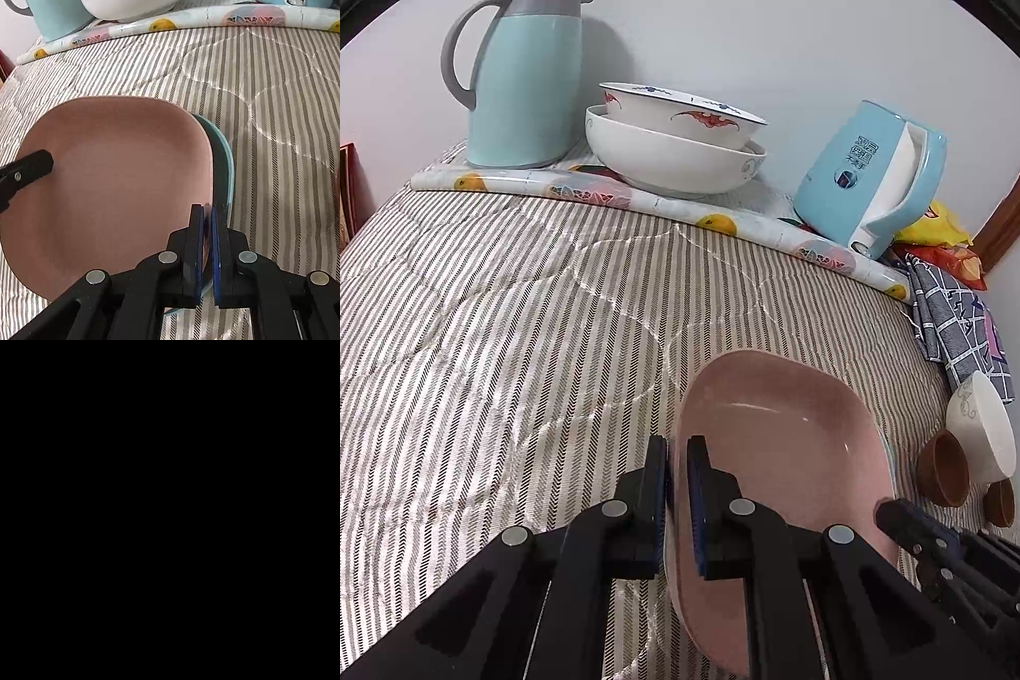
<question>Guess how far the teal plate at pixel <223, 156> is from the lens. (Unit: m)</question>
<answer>0.150 metres</answer>
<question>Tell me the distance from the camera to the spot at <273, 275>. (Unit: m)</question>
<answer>0.065 metres</answer>
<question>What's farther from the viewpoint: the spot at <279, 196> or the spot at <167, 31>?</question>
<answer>the spot at <167, 31></answer>
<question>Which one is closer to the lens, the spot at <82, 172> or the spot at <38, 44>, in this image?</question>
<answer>the spot at <82, 172></answer>
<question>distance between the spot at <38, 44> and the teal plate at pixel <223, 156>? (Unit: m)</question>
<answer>0.505 metres</answer>
